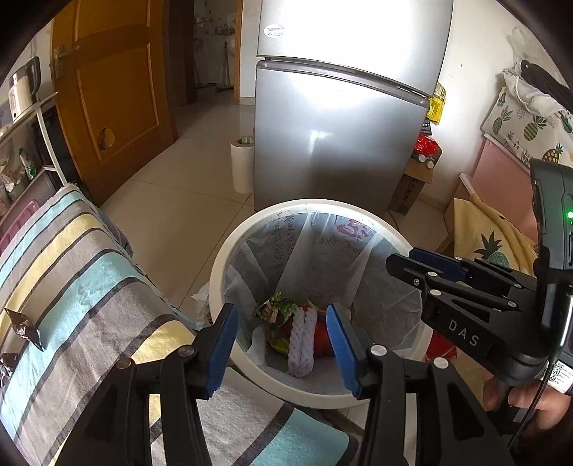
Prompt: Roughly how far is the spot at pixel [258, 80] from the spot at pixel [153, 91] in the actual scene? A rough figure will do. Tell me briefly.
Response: The distance separating the spot at pixel [258, 80] and the spot at pixel [153, 91] is roughly 102cm.

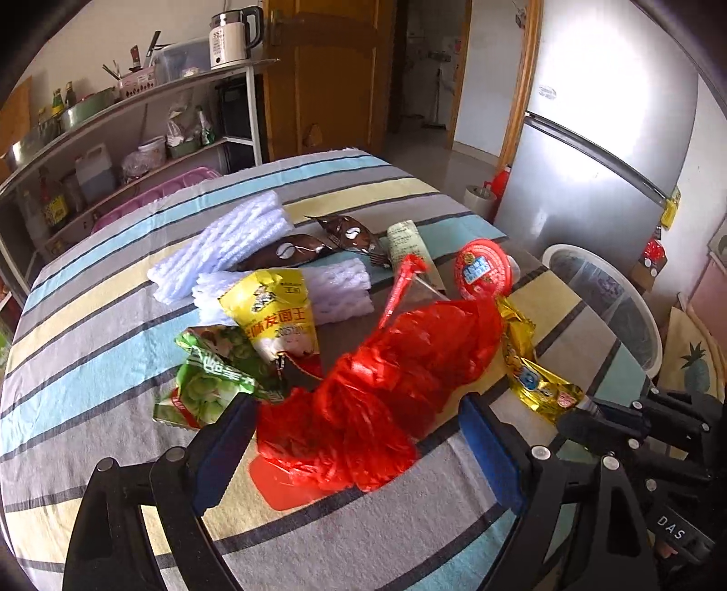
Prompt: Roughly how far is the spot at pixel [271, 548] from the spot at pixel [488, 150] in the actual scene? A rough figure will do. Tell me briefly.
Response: The distance separating the spot at pixel [271, 548] and the spot at pixel [488, 150] is roughly 279cm.

